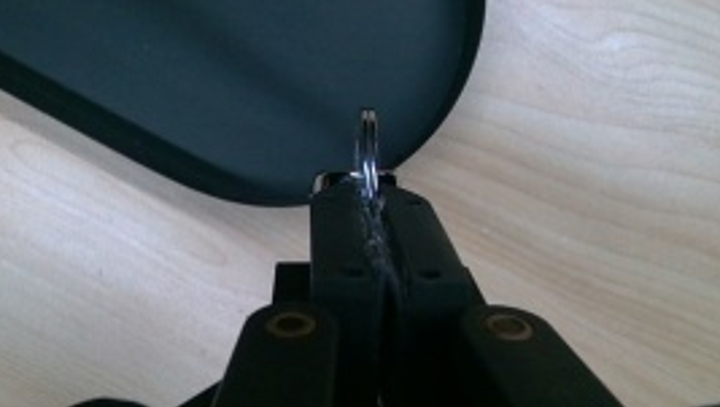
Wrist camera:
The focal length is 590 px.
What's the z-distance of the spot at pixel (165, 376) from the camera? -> 24.6 cm.
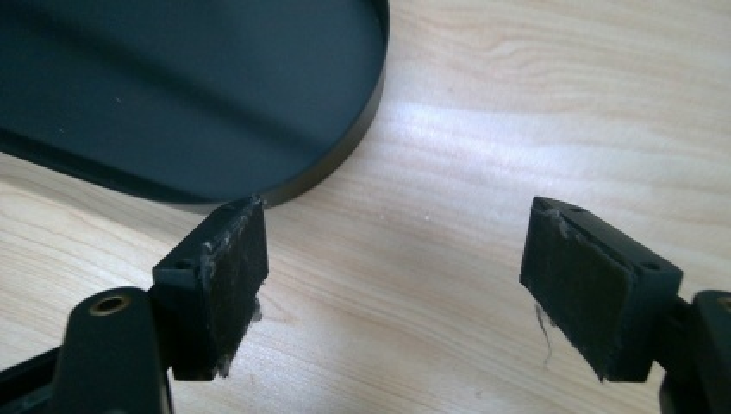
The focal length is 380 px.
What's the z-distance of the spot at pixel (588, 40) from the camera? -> 18.3 cm.
